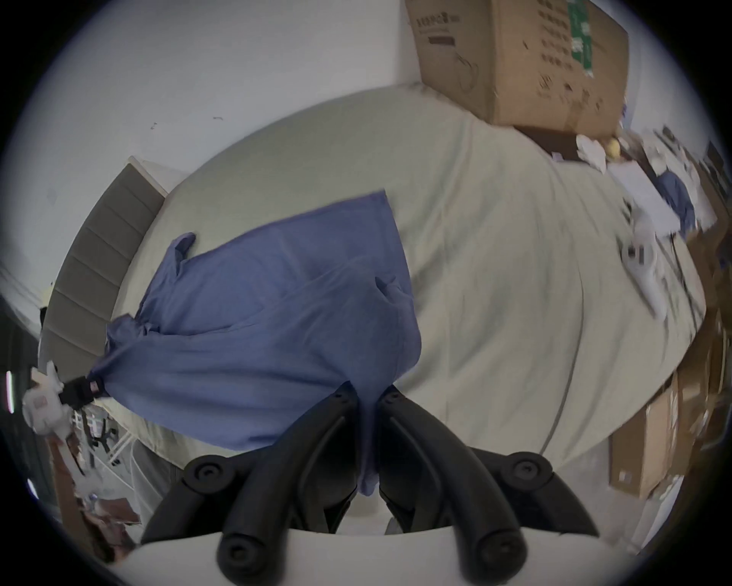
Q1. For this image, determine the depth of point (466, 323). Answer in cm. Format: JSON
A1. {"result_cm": 19.3}

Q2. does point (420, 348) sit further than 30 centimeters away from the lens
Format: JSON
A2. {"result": false}

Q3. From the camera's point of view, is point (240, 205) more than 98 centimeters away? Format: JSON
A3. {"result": false}

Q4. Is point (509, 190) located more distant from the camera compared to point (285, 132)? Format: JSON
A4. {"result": false}

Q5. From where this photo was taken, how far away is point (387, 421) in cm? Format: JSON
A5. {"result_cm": 7.7}

